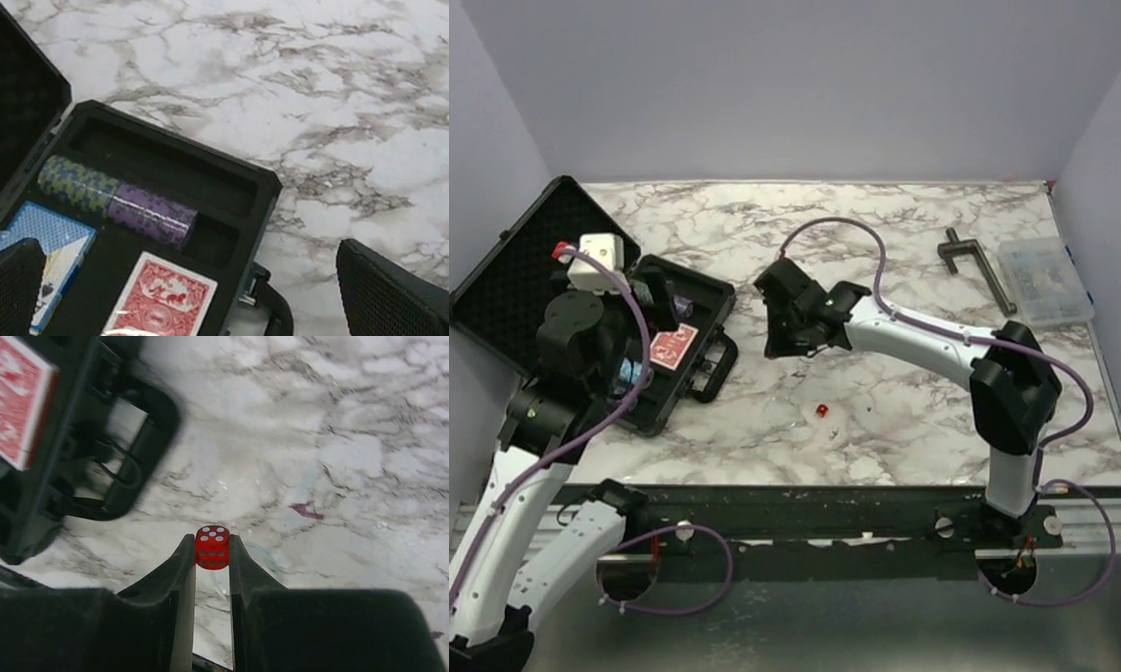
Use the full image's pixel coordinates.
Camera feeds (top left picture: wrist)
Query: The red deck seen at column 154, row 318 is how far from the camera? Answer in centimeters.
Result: 38.4
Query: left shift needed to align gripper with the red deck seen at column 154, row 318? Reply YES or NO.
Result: YES
